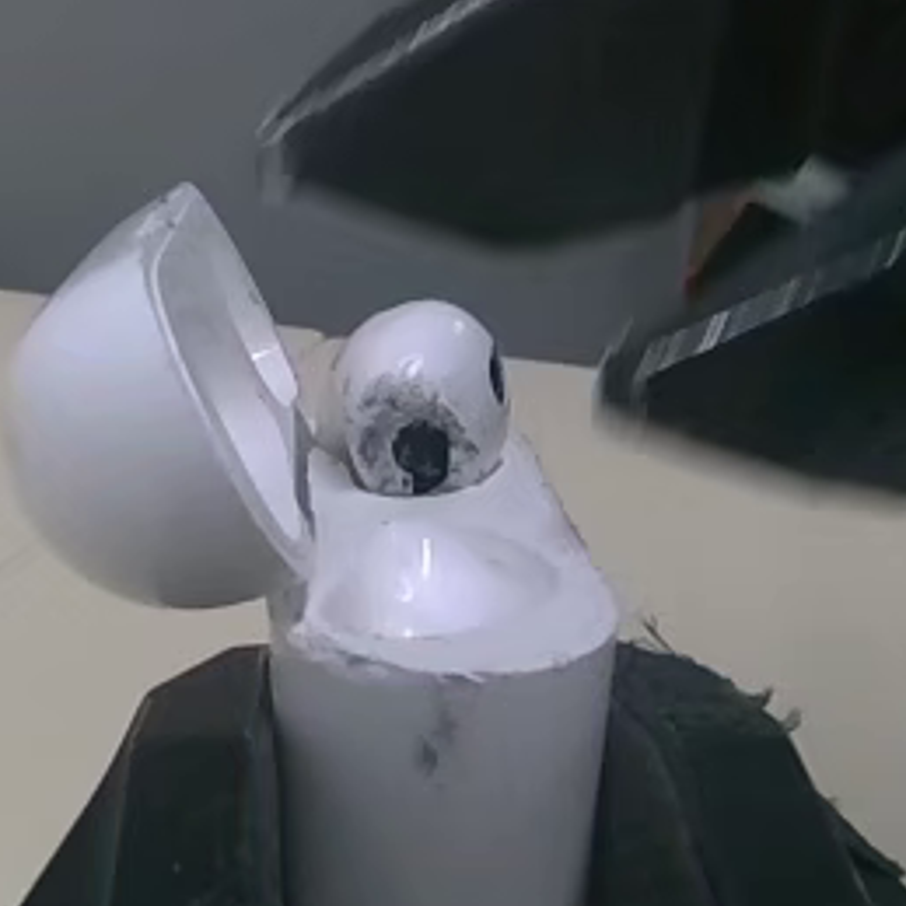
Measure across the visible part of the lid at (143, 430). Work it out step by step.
Physical size ≈ 1.9 cm
Endpoints: (20, 492), (289, 358)
Apparent size = √((289 − 20)² + (492 − 358)²) = 301 px
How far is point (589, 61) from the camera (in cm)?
12.5
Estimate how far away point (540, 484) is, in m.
0.087
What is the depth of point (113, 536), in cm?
8.1
